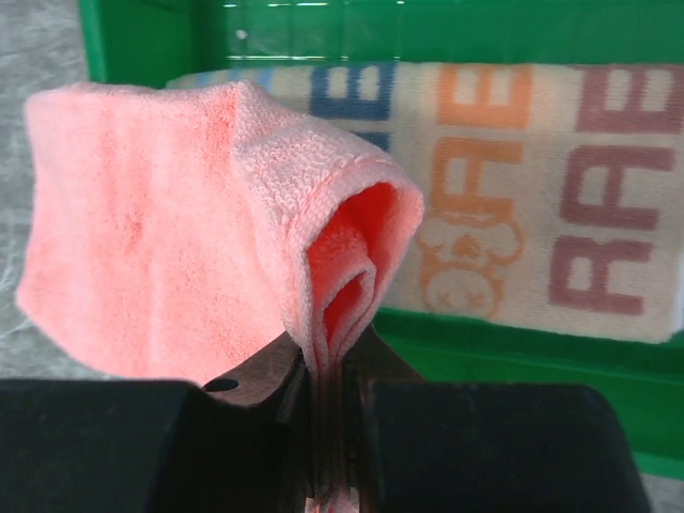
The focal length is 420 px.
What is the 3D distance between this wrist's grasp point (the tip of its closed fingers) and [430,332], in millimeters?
119

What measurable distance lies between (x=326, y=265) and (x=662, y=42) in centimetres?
19.4

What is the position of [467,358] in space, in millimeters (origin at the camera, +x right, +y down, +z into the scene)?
(69, 61, 245)

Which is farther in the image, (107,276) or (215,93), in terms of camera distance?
(107,276)

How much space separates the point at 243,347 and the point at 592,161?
17.2 centimetres

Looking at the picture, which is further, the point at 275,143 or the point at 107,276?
the point at 107,276

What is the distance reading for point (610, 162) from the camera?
18.5 cm

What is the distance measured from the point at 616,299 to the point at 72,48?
0.33 meters

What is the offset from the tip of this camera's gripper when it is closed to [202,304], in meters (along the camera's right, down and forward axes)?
(-0.057, 0.002, 0.027)

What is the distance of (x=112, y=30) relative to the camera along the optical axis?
0.18 m

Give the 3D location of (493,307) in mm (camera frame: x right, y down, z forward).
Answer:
(72, 27, 212)

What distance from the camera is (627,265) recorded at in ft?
0.64

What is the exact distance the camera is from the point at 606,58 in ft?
0.63

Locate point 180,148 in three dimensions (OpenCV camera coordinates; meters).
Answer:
(-0.067, -0.042, 0.165)

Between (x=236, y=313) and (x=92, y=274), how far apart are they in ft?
0.27

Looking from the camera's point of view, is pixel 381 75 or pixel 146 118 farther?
pixel 381 75

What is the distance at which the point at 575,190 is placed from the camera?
0.19m

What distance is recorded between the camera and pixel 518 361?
0.24 metres

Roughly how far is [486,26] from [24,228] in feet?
1.08

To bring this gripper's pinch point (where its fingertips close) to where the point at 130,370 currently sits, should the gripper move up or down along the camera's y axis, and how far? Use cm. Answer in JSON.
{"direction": "down", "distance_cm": 3.6}

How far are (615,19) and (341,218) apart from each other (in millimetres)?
174

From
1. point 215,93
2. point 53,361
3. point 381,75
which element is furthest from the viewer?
point 53,361

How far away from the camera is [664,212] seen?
0.606 feet

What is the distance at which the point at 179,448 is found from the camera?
0.03 metres

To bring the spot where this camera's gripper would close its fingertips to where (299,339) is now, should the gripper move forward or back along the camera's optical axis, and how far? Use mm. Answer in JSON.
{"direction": "back", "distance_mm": 52}

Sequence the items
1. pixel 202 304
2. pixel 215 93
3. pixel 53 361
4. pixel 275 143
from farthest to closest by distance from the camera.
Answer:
pixel 53 361 > pixel 202 304 > pixel 215 93 > pixel 275 143

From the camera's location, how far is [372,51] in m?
0.21
